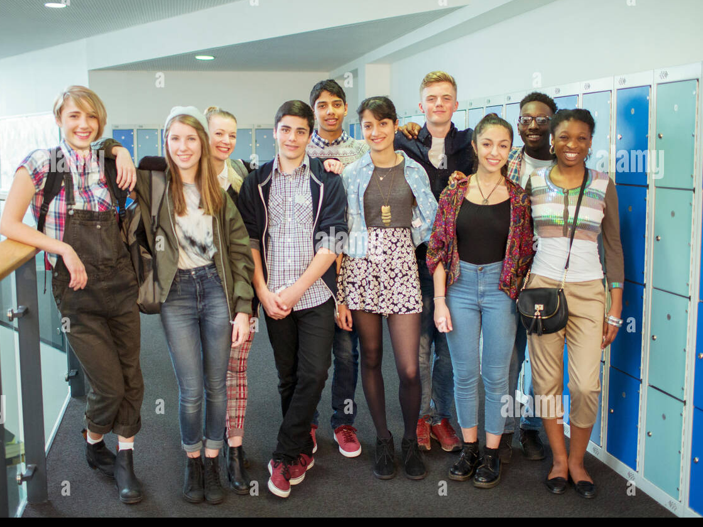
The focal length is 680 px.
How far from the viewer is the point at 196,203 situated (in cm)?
278

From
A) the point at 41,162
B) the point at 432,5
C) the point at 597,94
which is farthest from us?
the point at 432,5

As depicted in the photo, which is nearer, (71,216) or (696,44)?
(71,216)

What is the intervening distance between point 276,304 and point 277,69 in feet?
22.8

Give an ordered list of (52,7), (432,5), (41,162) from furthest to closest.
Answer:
(52,7) → (432,5) → (41,162)

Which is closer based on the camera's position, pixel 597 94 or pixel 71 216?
pixel 71 216

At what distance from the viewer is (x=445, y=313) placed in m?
3.03

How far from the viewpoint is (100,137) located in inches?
111

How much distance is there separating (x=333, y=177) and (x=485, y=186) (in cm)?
66

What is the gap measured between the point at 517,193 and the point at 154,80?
7.48 m

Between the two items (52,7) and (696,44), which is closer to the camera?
(696,44)

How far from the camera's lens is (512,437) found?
3.46 m

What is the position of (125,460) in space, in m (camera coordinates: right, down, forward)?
(-0.98, 0.86, 2.96)

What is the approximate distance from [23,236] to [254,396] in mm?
2132

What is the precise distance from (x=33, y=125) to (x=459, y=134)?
8716 millimetres

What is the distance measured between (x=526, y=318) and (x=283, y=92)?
25.0 ft

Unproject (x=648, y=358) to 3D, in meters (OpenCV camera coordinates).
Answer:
(1.30, 0.42, 2.98)

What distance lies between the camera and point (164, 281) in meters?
2.70

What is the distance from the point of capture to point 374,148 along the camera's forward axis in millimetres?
3033

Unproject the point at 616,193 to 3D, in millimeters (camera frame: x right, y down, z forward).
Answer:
(1138, -302, 2938)

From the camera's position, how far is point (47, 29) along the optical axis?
8.26 m

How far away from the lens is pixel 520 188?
2968 millimetres

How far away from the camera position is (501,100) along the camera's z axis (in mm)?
4060
